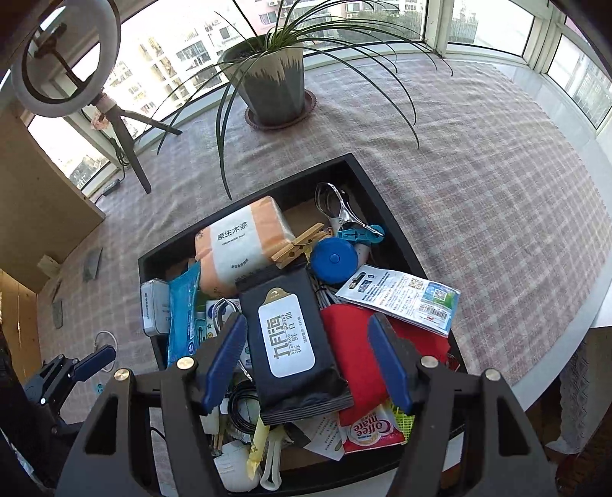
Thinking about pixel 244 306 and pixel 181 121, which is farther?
pixel 181 121

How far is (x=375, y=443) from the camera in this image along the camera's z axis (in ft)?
0.514

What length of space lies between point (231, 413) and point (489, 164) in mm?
479

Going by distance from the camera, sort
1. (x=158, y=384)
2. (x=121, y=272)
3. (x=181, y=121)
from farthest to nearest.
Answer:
(x=181, y=121) → (x=121, y=272) → (x=158, y=384)

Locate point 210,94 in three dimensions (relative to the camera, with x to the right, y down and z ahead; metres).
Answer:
(-0.208, -0.351, 0.391)

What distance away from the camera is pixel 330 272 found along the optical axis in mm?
221

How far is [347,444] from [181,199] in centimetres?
39.3

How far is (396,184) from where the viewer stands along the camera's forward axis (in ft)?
0.914

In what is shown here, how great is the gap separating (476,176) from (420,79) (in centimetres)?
26.3

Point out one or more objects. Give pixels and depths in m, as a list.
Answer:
- orange-white tissue pack (241, 237): 0.228 m
- blue wipes pack (184, 317): 0.213 m
- Coffee-mate sachet (367, 428): 0.166 m
- blue tape measure (333, 260): 0.225 m
- black labelled pouch (291, 337): 0.178 m
- white printed card package (402, 296): 0.182 m

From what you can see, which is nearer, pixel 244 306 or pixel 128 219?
pixel 244 306

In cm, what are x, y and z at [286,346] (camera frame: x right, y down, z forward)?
(-1.6, 7.2, 17.6)

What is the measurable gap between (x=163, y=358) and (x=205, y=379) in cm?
21.2

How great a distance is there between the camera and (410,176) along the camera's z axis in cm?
28.2

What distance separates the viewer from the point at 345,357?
164 mm

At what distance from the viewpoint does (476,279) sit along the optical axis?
22.9 centimetres

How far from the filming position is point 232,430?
0.191 m

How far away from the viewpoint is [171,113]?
394mm
